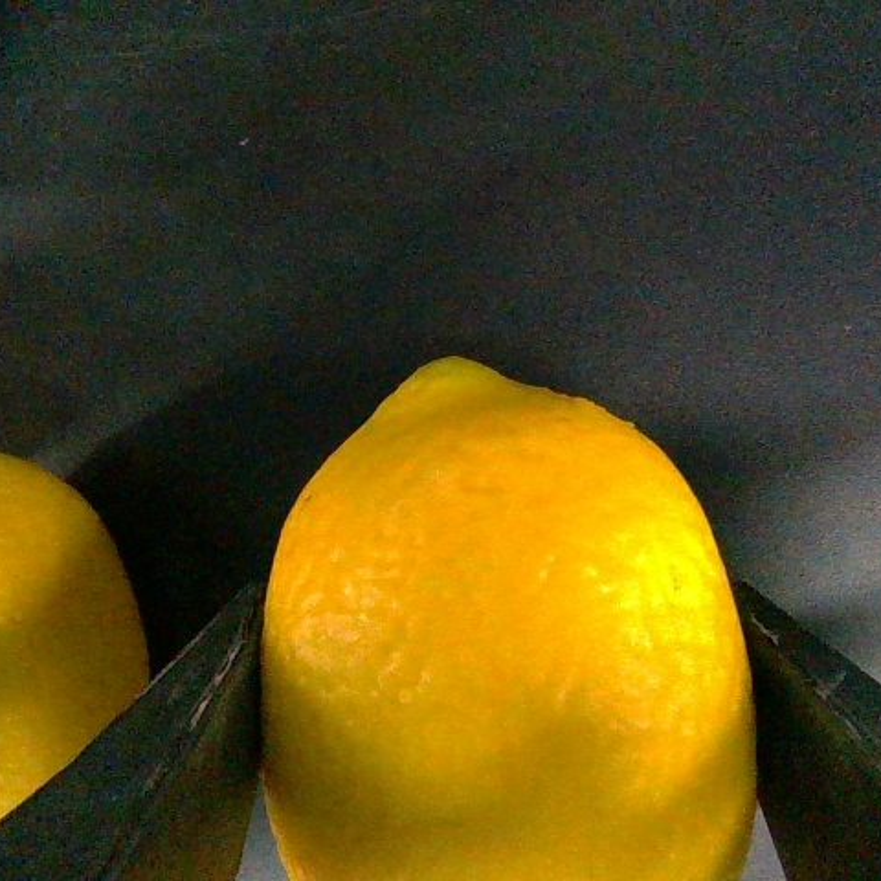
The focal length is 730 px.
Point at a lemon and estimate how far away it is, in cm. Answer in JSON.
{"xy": [509, 680], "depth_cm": 7.3}
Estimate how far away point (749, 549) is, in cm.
12.5
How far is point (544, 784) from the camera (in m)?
0.07
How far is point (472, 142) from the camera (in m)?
0.14
